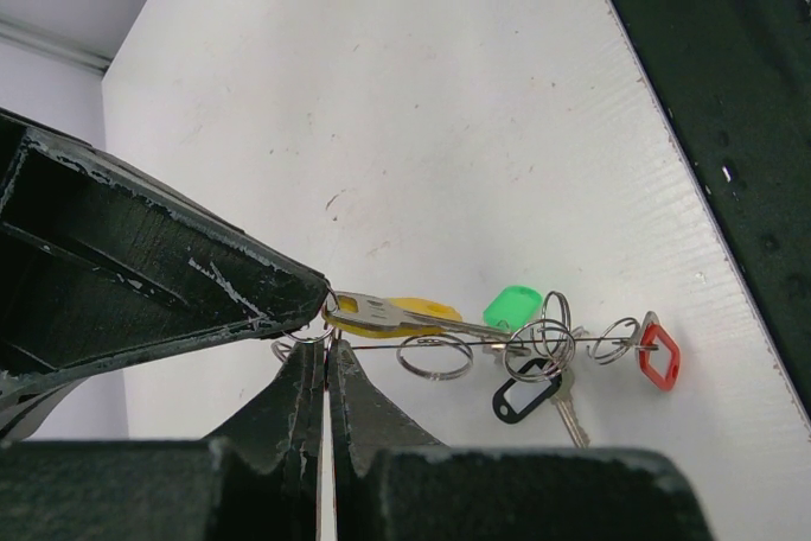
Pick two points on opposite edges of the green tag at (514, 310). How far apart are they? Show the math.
True size: about 2.3 cm
Endpoints: (498, 294), (526, 322)
Size in the image = sqrt((526 - 498)^2 + (322 - 294)^2) = 40 px
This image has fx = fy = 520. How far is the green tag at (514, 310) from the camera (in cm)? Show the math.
Depth = focal length * true size / size in the image = 520 * 2.3 / 40 = 29.9 cm
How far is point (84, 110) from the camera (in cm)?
83.2
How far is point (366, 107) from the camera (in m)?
0.429
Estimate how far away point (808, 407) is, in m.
0.216
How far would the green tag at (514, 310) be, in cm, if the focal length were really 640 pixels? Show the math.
Depth = focal length * true size / size in the image = 640 * 2.3 / 40 = 36.8 cm
